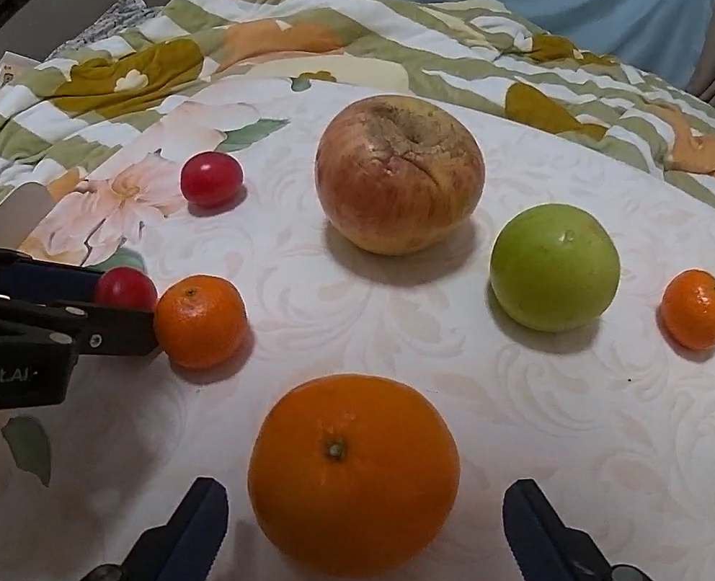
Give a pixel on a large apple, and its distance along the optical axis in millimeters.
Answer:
(399, 174), 156 millimeters

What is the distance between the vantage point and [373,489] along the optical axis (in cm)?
9.5

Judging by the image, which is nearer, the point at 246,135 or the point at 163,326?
the point at 163,326

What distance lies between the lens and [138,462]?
14.1cm

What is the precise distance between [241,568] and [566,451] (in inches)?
4.76

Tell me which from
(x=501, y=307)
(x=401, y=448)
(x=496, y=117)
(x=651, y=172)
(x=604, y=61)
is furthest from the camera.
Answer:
(x=604, y=61)

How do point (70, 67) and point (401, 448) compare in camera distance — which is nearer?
point (401, 448)

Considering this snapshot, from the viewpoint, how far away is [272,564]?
11.8 cm

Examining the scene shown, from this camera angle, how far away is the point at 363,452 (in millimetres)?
100

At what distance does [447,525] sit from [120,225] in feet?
0.738

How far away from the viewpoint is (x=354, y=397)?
4.41 inches

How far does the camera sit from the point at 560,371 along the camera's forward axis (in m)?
0.161

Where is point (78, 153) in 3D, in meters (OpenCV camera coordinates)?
(-0.489, -0.267, 0.652)

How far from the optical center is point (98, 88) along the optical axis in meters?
0.733

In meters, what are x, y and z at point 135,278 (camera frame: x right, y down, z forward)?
(-0.090, -0.008, 0.166)

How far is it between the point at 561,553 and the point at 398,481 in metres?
0.042

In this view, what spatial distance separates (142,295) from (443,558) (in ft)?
0.487

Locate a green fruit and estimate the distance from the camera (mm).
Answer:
(554, 266), 149 mm

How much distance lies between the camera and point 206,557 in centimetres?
8.5
